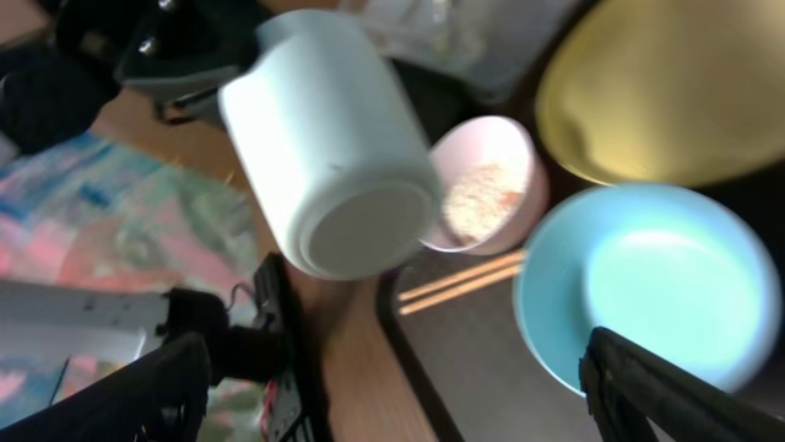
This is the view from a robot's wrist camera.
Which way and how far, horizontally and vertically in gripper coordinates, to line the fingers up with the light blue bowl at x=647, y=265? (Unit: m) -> 0.158 m to the right; 0.056 m down
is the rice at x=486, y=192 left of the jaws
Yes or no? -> no
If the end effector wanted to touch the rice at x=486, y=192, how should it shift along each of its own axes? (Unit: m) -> 0.083 m to the right; 0.052 m down; 0.256 m forward
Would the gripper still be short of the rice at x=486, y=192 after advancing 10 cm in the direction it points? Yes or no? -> yes
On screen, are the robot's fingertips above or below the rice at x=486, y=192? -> below
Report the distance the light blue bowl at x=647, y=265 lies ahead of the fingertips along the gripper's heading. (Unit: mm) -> ~139 mm
